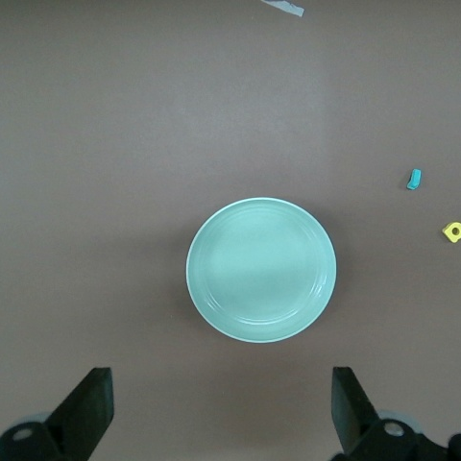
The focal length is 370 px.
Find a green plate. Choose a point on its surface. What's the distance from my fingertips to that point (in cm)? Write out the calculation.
Where the fingertips would meet: at (223, 375), depth: about 16.4 cm
Green plate: at (261, 259), depth: about 50.5 cm
Ahead = object depth - fingertip depth = 50.5 - 16.4 = 34.1 cm
Right of the fingertips: about 3.0 cm
Down from the fingertips: about -2.8 cm
Straight-line distance = sqrt(ahead^2 + right^2 + down^2) = sqrt(34.1^2 + 3.0^2 + (-2.8)^2) = 34.3 cm
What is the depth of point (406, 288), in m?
0.523
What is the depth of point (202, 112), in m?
0.474
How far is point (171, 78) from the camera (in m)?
0.466
